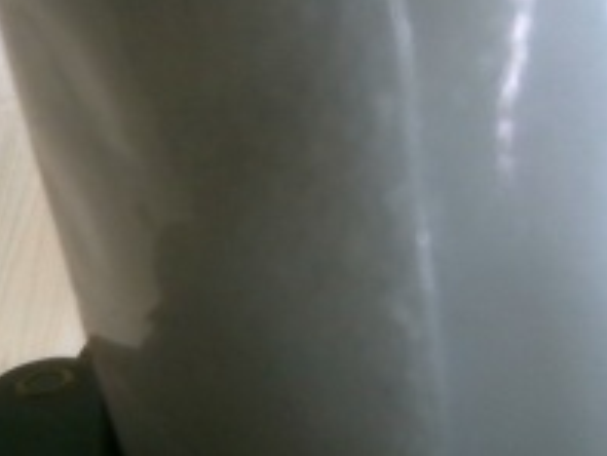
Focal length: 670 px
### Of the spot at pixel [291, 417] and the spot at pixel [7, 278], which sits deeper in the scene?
The spot at pixel [7, 278].

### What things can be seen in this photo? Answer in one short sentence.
A shiny grey, plastic-looking object, a pale wood-look surface, and a dark part with a ring on it.

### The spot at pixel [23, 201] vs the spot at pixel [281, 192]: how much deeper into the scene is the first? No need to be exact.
0.24 m.

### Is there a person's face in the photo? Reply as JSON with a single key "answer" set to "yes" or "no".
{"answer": "no"}

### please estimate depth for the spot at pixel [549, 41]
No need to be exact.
0.05 m.

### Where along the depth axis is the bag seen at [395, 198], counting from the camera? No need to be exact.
0.05 m.

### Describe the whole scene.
A blurry close-up shows a smooth grey surface filling most of the view, with bright streaks of reflected light and a darker shaded area. A pale wood-look surface shows along the left edge. In the lower left corner is a dark, rounded part with a ring on it, which is probably part of the gripper.

